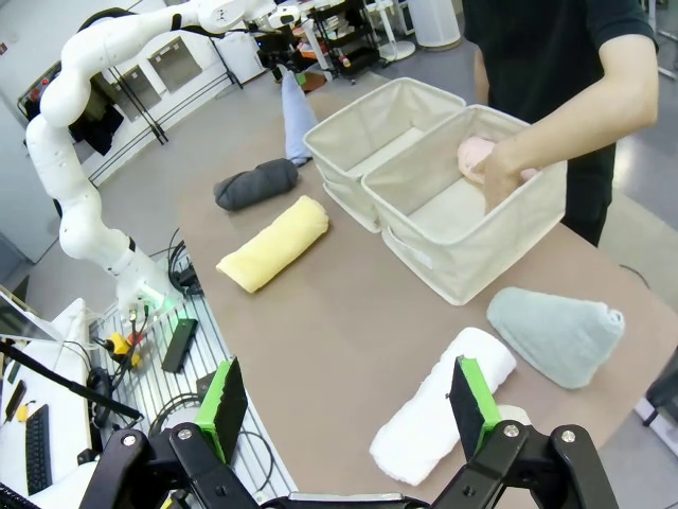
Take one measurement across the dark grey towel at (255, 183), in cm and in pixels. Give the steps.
Real size ≈ 7.6 cm
Edge pixels: (251, 171), (262, 201)
Size in the image = √((262 − 251)² + (201 − 171)²) = 32 px
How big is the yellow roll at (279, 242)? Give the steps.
Real size ≈ 21.7 cm
Edge pixels: (233, 279), (323, 209)
Size in the image = √((323 − 233)² + (279 − 209)²) = 114 px
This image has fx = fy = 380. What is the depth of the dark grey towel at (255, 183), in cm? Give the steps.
Distance from the camera = focal length × real size ÷ size in the image = 380 × 7.6 ÷ 32 = 90.2 cm
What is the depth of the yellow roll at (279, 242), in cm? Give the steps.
Distance from the camera = focal length × real size ÷ size in the image = 380 × 21.7 ÷ 114 = 72.3 cm
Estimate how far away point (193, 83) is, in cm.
381.4
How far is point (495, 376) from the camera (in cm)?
43.9
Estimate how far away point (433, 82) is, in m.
2.651
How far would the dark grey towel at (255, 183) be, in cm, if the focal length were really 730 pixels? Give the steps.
Distance from the camera = focal length × real size ÷ size in the image = 730 × 7.6 ÷ 32 = 173.4 cm
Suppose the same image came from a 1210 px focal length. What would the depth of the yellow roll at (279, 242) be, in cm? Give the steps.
Distance from the camera = focal length × real size ÷ size in the image = 1210 × 21.7 ÷ 114 = 230.3 cm
